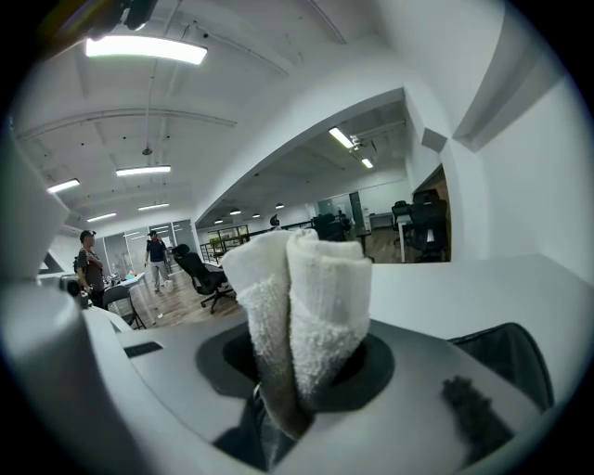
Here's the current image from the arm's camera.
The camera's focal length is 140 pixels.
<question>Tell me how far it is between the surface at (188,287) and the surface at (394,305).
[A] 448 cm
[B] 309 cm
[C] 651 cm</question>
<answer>A</answer>
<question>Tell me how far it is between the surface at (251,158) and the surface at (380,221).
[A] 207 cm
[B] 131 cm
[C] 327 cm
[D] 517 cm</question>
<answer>D</answer>
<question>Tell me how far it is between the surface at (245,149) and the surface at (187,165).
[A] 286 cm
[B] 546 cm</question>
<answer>A</answer>
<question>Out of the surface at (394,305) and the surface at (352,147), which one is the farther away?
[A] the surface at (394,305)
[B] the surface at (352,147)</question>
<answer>B</answer>
